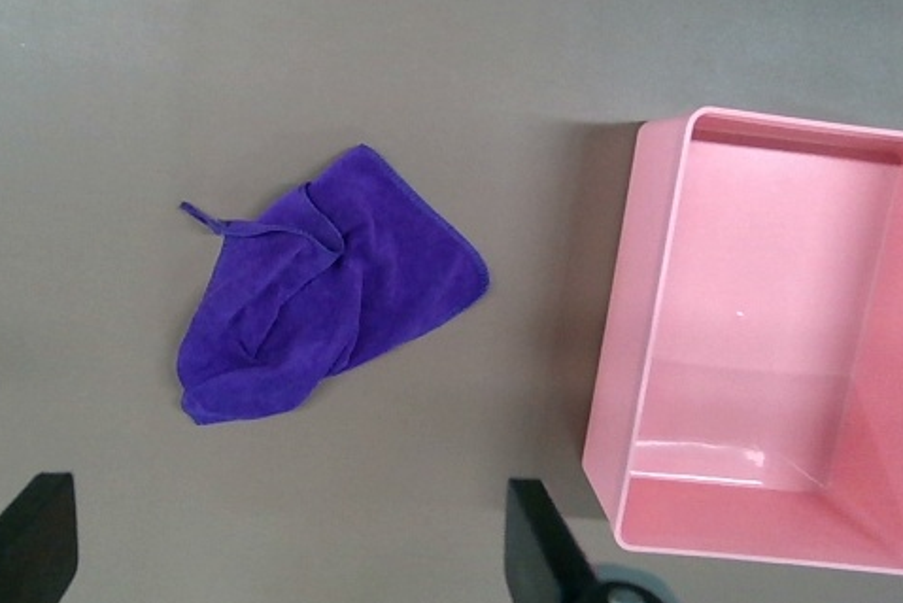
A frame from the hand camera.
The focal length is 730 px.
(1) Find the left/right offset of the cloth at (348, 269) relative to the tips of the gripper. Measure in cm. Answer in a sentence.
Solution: Taken left-right from the claw, the cloth at (348, 269) is located 1.6 cm to the right.
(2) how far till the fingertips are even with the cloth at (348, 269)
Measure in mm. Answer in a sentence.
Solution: In the gripper's forward direction, the gap from the tips to the cloth at (348, 269) measures 419 mm.
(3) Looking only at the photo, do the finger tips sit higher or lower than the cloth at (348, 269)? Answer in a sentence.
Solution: The finger tips are lower in the photo.
